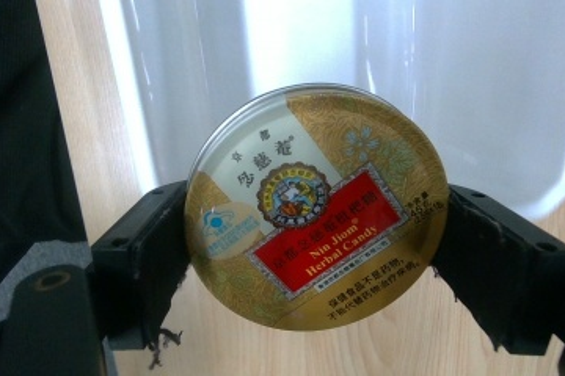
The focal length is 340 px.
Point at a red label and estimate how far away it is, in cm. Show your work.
Location: (306, 249)
Edges: (273, 272), (386, 193)
Span in pixels = √((386 - 273)² + (272 - 193)²) = 138 px
True span ≈ 3.5 cm
Depth = focal length × true span / span in pixels = 340 × 3.5 / 138 = 8.6 cm
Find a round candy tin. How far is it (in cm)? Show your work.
Location: (317, 190)
Edges: (185, 207), (446, 207)
Span in pixels = 446 - 185 = 261 px
True span ≈ 6.6 cm
Depth = focal length × true span / span in pixels = 340 × 6.6 / 261 = 8.6 cm
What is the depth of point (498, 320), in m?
0.075
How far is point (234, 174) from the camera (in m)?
0.081
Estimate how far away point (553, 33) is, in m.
0.250
